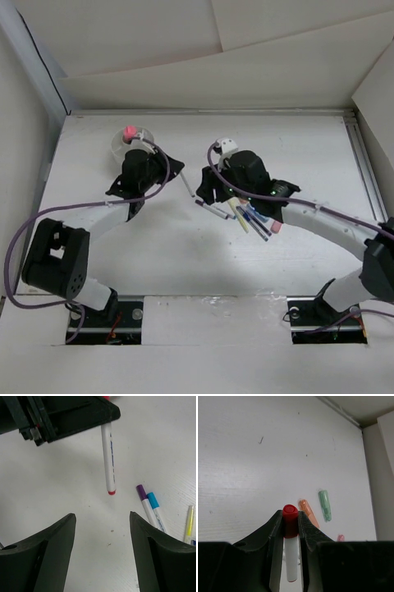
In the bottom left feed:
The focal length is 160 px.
how far is the purple-capped marker at (141, 494) in front of gripper along the direction its pointing Still 11.6 cm.
The gripper needs to line up with the blue-capped marker at (153, 500); what side-to-side move does that take? For the blue-capped marker at (153, 500): 8.8 cm right.
How far am I from the yellow pen at (189, 520), measured at the fingertips? Roughly 19.6 cm.
Relative to my gripper, is the purple-capped marker at (141, 494) on the left or the right? The purple-capped marker at (141, 494)? right.
